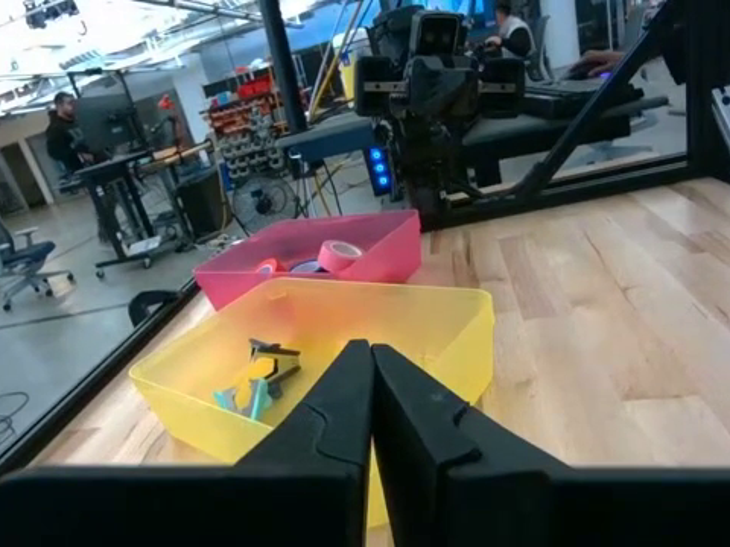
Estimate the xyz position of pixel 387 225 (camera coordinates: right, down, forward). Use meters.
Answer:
(0.027, -0.063, 0.654)

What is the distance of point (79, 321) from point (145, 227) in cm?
130.4

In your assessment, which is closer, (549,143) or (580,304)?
(580,304)

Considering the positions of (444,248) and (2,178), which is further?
(2,178)

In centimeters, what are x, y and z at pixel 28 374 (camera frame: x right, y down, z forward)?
(-201.1, 60.4, 275.9)

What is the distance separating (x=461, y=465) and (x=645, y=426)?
306 mm

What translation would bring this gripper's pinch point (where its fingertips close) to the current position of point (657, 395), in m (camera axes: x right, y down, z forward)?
(0.187, 0.059, 0.222)

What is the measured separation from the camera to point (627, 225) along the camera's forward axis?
0.588 m

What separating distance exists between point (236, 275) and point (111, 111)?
385.4cm

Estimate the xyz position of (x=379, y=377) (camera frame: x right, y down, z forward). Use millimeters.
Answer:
(2, 19, 89)

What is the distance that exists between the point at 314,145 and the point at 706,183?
2.437 feet

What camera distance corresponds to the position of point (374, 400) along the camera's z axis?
0.086m

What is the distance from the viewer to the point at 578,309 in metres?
0.451

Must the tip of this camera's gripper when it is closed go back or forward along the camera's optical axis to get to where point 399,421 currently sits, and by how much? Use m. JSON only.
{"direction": "back", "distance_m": 0.032}

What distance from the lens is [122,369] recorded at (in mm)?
558

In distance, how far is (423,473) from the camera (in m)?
0.067

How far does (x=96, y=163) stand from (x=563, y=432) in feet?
14.044

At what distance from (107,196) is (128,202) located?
0.200 meters

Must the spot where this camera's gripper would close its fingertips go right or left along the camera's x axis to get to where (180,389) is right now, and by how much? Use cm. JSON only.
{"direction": "left", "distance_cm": 17.0}

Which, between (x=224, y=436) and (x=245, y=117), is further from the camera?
(x=245, y=117)

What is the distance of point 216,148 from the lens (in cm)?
448.5

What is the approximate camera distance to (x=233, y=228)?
4355mm

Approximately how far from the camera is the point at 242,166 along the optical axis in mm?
4541

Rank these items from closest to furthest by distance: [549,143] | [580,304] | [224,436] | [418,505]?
1. [418,505]
2. [224,436]
3. [580,304]
4. [549,143]

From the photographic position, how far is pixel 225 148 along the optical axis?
4.486 m

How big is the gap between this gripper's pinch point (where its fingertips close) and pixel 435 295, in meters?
0.299

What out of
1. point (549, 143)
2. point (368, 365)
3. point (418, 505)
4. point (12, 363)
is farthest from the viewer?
point (12, 363)
